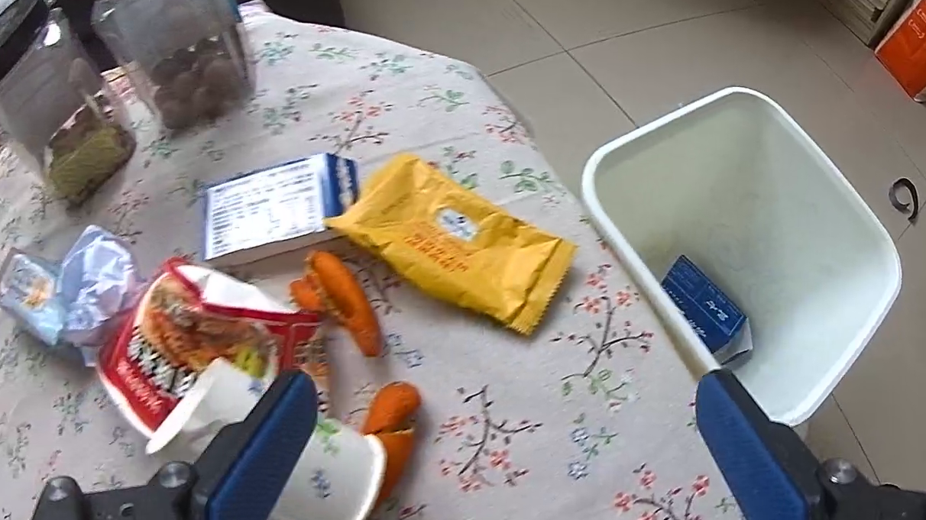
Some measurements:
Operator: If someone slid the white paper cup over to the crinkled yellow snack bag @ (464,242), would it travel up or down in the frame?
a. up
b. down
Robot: a
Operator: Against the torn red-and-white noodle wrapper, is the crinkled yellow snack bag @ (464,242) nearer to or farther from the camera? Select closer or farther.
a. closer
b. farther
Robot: b
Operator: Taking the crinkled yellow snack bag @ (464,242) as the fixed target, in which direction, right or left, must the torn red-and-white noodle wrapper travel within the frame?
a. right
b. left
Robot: a
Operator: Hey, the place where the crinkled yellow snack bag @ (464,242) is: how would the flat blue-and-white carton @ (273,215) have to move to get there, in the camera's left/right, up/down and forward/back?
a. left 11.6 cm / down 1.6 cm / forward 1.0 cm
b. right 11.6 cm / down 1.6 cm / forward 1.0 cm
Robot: b
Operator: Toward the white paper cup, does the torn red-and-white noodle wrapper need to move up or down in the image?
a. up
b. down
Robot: b
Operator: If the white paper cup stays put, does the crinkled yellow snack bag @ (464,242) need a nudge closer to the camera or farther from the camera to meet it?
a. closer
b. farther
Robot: a
